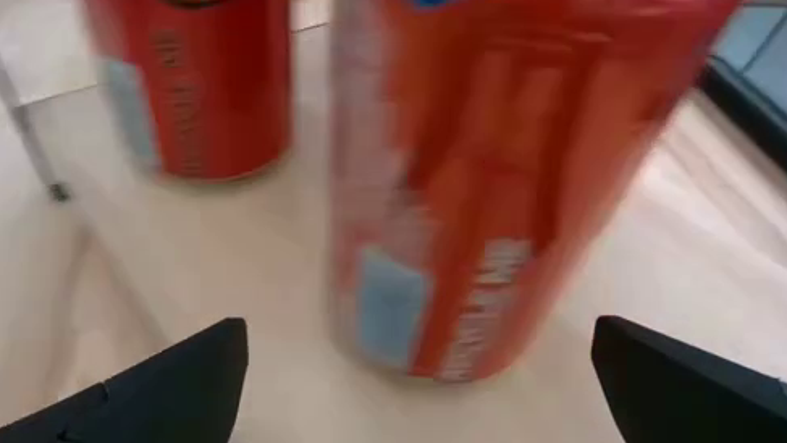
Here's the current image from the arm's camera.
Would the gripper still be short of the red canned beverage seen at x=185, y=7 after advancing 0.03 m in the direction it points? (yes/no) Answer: yes
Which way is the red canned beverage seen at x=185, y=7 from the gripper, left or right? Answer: Left, as far as I can tell.
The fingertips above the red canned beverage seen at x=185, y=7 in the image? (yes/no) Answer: No.
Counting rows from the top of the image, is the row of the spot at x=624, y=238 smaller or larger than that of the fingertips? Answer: The row number is smaller for the spot at x=624, y=238.
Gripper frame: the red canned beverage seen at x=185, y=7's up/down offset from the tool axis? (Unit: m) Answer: Go 0.067 m up.
